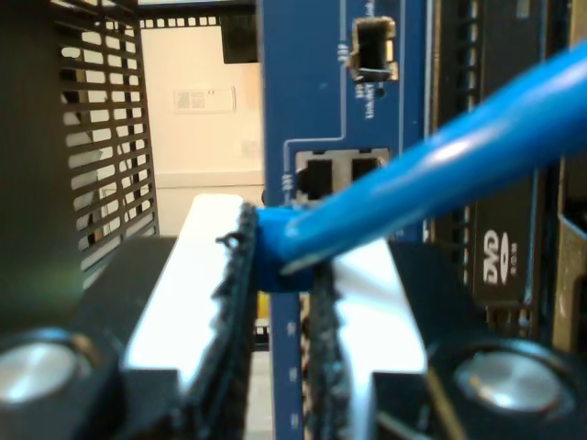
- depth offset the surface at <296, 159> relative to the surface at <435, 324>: 79 millimeters
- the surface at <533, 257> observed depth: 144 millimeters
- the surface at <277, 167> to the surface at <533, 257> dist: 70 millimeters
